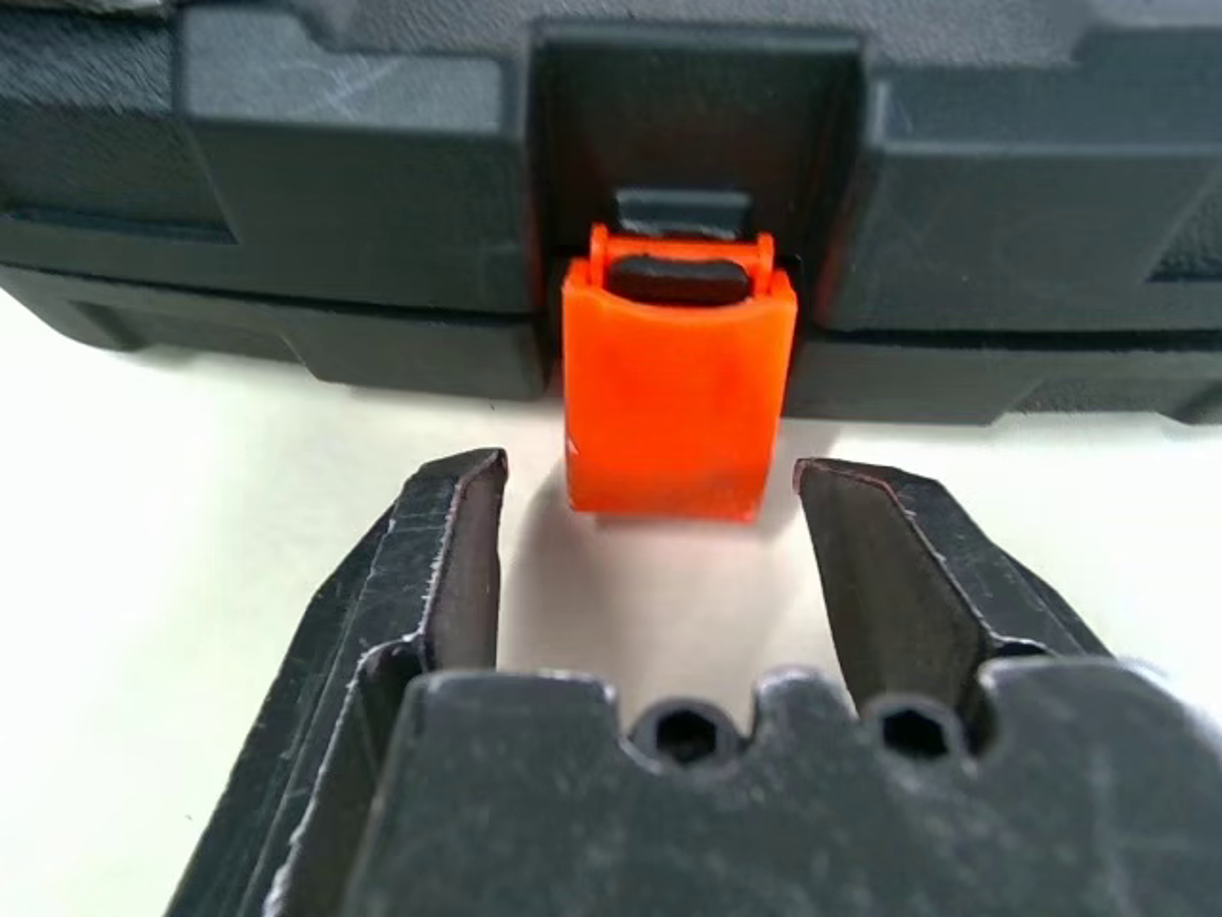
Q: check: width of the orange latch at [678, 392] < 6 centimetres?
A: Yes.
